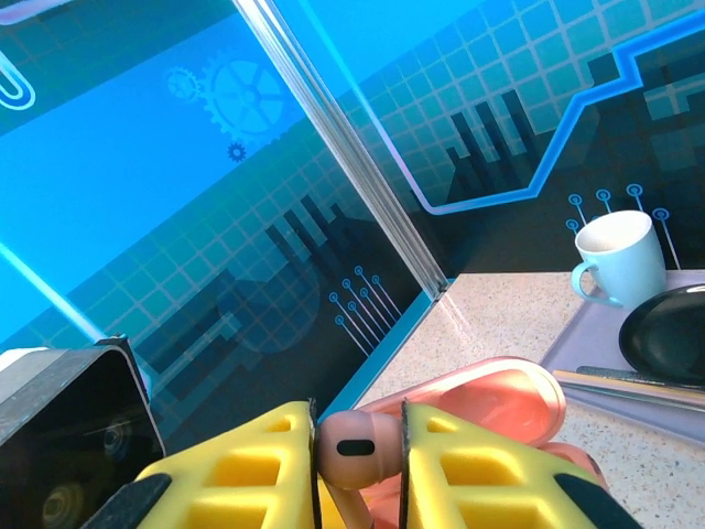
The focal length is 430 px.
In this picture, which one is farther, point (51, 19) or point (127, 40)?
point (127, 40)

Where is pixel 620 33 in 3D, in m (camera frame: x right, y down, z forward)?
(0.270, -0.239, 0.433)

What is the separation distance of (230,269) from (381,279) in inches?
11.82

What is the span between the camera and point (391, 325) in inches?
33.71

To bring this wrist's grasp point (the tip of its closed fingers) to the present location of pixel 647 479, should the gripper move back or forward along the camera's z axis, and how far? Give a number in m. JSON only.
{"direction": "forward", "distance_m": 0.289}

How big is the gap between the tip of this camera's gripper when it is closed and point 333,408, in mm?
692

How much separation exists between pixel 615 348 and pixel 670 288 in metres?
0.11

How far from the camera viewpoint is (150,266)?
612 mm

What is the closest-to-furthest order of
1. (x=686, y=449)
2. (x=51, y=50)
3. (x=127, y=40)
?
1. (x=686, y=449)
2. (x=51, y=50)
3. (x=127, y=40)

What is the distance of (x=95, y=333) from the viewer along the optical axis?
570 millimetres

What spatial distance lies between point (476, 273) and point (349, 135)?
13.81 inches

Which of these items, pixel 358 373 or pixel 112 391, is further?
pixel 358 373

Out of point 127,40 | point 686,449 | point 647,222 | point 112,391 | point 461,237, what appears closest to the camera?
point 112,391

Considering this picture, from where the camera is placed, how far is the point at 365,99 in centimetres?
71.6

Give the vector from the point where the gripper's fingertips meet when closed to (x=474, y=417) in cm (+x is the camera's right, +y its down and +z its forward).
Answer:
(2.8, 0.1, 1.2)

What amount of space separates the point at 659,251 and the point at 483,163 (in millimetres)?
260

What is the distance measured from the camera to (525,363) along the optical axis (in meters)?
0.10

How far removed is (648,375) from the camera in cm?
44.0

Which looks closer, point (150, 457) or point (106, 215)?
point (150, 457)

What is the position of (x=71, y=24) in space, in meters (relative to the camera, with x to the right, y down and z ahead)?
(-0.377, -0.326, 0.569)

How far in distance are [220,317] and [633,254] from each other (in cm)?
56.1

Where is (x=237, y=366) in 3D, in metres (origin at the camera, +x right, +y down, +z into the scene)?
(-0.183, 0.153, 0.677)

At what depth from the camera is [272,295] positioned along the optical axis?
2.348ft

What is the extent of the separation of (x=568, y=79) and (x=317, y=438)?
0.55m

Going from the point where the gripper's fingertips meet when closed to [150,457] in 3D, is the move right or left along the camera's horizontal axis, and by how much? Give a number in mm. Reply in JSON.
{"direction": "left", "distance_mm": 54}

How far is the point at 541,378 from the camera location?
96 millimetres

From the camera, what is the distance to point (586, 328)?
55.1cm
